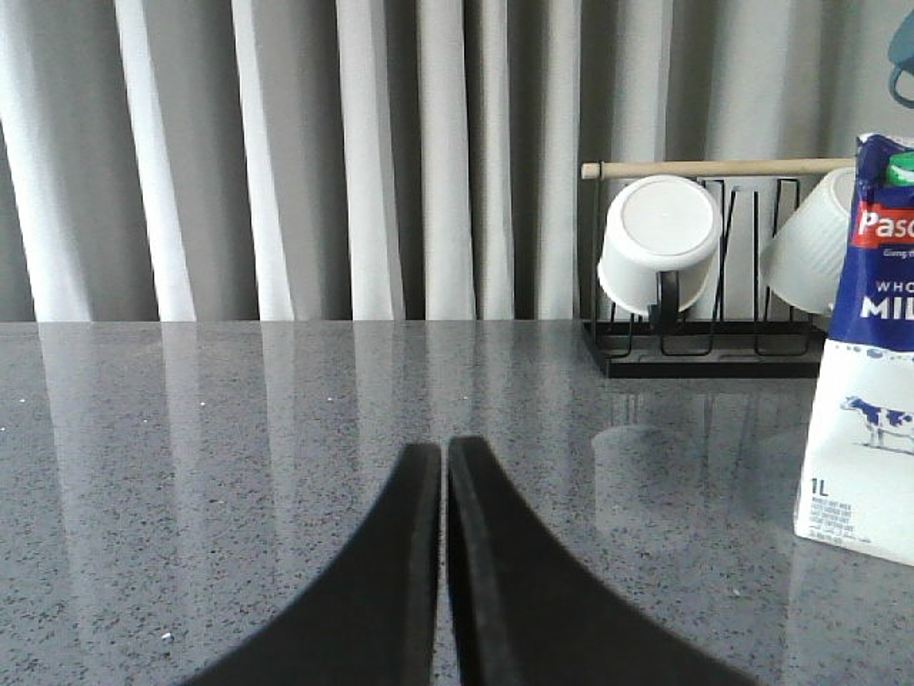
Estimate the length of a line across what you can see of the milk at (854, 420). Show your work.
Real size ≈ 18.1 cm
Edge pixels: (854, 183), (854, 550)
Apparent size = 550 − 183 = 367 px
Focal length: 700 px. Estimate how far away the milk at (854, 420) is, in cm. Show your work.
Distance from the camera = focal length × real size ÷ apparent size = 700 × 18.1 ÷ 367 = 34.5 cm
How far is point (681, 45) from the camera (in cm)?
73.5
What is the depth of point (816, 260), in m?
0.563
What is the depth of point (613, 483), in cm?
42.3
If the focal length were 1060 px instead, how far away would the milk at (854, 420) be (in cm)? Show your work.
Distance from the camera = focal length × real size ÷ apparent size = 1060 × 18.1 ÷ 367 = 52.3 cm
